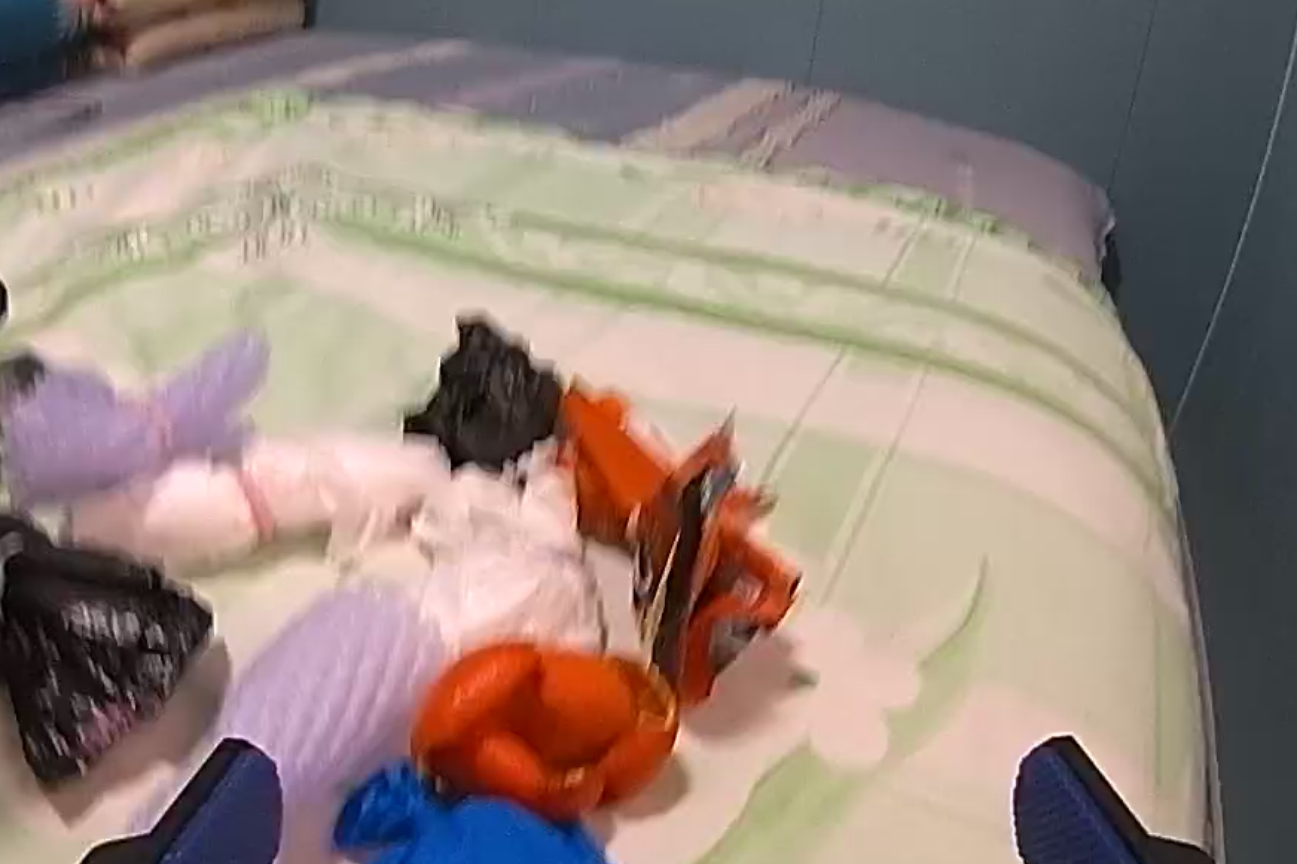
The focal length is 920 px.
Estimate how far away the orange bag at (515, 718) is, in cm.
23.4
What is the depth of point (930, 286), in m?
0.556
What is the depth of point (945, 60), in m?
1.463
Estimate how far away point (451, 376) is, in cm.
35.6
